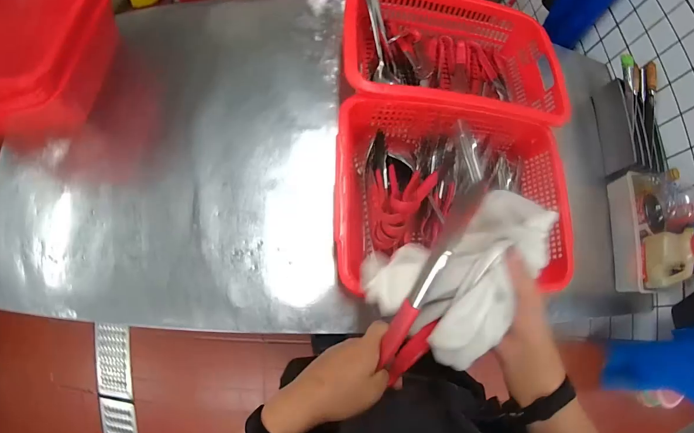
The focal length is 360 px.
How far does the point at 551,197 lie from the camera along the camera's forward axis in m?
0.637

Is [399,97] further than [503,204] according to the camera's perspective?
Yes

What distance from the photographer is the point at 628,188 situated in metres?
0.692

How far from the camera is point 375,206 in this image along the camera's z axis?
1.916 feet

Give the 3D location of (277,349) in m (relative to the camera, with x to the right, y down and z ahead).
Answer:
(-0.277, 0.512, 1.314)

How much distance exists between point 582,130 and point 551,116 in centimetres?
30.7

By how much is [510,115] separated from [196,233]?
25.32 inches

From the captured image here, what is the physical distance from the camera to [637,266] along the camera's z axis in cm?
63.7

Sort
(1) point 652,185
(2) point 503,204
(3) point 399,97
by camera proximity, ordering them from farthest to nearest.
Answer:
(1) point 652,185, (3) point 399,97, (2) point 503,204

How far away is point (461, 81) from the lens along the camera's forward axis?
716 mm

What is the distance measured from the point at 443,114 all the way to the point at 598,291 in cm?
54.5

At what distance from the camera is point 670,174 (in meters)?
0.585

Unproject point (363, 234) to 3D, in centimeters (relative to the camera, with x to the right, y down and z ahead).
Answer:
(2.6, 2.8, 56.3)

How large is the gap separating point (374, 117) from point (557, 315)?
0.567 meters

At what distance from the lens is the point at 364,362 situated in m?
0.330

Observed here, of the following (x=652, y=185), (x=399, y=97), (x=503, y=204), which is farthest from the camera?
(x=652, y=185)

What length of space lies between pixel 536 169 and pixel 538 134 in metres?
0.078

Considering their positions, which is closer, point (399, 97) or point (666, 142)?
point (399, 97)

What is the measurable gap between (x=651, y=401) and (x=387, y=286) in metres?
1.845

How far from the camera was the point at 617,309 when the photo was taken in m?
0.708

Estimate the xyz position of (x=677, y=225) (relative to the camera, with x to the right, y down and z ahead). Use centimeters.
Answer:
(78.6, -0.7, 58.9)

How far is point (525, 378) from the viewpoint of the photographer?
30.4cm
